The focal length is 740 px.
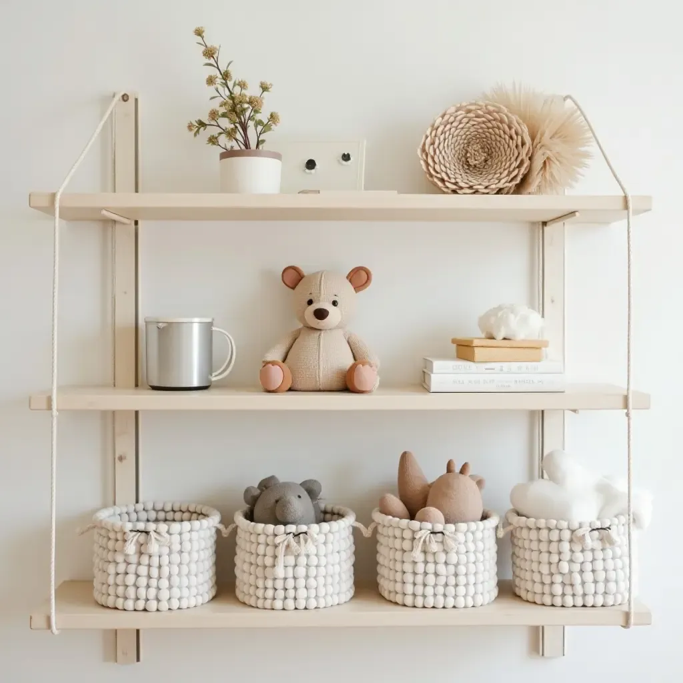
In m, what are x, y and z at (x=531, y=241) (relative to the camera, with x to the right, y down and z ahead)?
(0.32, -0.17, 1.25)

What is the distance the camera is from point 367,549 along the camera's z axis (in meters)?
1.24

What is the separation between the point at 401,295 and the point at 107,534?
1.96 ft

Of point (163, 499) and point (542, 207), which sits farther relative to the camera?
point (163, 499)

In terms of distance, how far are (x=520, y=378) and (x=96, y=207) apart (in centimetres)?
66

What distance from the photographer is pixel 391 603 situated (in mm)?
1107

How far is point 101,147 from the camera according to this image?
1222mm

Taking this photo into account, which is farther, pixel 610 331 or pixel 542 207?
pixel 610 331

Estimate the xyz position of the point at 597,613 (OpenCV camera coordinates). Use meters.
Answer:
(0.37, 0.39, 1.07)

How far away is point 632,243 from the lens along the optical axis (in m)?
1.23

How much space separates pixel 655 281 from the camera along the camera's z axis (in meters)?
1.25

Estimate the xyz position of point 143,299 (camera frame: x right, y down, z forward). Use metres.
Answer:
(-0.33, -0.07, 1.23)

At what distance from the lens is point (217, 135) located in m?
1.14

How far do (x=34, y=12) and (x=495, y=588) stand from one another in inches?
46.7

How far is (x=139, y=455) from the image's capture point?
123 cm

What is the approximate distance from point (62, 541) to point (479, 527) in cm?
69

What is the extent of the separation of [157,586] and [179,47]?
2.81 ft

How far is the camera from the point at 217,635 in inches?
48.8

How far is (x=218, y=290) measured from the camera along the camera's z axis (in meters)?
1.24

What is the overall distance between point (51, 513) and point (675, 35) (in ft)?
4.13

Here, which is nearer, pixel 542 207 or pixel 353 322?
pixel 542 207
